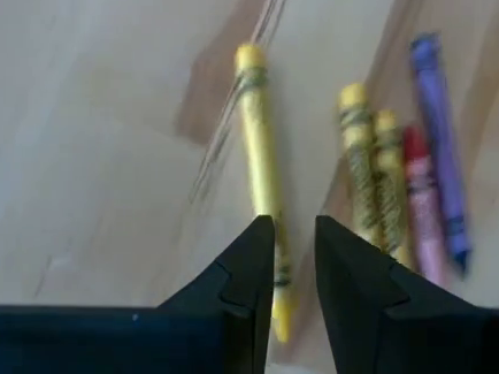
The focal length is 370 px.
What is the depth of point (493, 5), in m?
0.153
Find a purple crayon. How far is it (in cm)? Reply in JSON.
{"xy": [425, 46], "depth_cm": 13.9}
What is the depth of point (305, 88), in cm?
12.6
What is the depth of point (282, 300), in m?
0.121
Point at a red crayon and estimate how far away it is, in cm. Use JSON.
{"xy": [428, 234], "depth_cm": 14.1}
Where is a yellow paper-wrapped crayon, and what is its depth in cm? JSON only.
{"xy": [390, 157], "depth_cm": 13.1}
